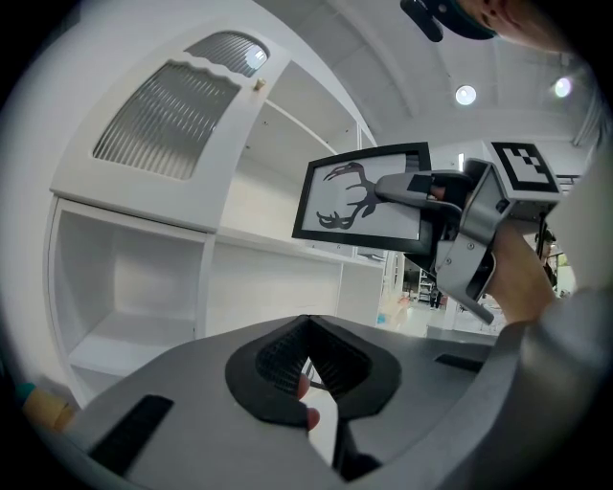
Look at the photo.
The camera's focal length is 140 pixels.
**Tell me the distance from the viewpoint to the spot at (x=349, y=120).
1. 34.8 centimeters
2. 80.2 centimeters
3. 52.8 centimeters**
3

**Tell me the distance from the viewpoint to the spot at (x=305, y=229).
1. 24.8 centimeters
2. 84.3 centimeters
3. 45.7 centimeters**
1

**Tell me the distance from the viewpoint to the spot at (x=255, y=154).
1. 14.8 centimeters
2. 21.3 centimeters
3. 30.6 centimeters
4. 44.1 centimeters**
4

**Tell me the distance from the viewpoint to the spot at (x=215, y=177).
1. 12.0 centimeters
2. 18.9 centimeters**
2

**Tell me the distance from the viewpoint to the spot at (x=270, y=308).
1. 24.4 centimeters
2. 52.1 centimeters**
2

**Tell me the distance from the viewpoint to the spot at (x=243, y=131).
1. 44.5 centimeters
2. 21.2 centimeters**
2

